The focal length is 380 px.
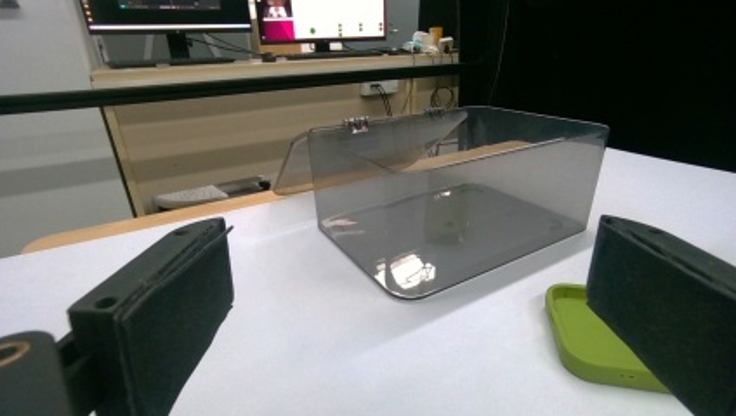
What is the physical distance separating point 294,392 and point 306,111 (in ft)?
4.558

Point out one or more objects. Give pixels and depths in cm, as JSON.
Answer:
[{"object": "case", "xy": [592, 335], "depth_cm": 22.7}, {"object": "box", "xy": [452, 234], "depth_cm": 26.2}]

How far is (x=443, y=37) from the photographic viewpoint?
1.950 meters

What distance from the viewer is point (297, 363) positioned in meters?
0.218

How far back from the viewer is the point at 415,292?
0.268m

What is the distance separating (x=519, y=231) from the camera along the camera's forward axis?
302 mm

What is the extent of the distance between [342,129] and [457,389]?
0.261 m

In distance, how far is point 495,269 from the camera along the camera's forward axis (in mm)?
302

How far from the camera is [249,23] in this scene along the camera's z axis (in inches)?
64.76

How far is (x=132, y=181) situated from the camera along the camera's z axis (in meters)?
1.265

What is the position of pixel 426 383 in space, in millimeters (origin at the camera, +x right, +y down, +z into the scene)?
(31, 96, 202)

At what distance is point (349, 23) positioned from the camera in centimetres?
176.1

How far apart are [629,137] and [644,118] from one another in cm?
7.2

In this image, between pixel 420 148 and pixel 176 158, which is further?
pixel 176 158

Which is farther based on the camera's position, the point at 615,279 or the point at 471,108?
the point at 471,108

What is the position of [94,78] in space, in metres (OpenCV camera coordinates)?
(-0.822, -0.387, 1.121)

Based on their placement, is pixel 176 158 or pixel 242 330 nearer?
pixel 242 330

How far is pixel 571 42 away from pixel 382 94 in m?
0.715
